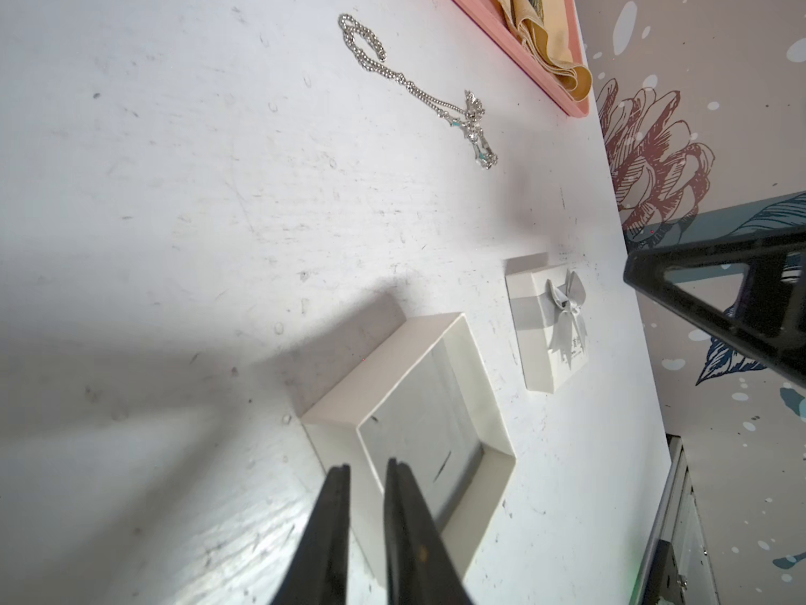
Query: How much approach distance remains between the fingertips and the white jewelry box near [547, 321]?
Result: 0.137 meters.
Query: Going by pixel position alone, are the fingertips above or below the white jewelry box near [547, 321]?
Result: Below.
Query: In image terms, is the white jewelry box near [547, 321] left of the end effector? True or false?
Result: False.
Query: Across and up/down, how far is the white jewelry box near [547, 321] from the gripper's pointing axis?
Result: 0.117 meters to the right and 0.044 meters down.
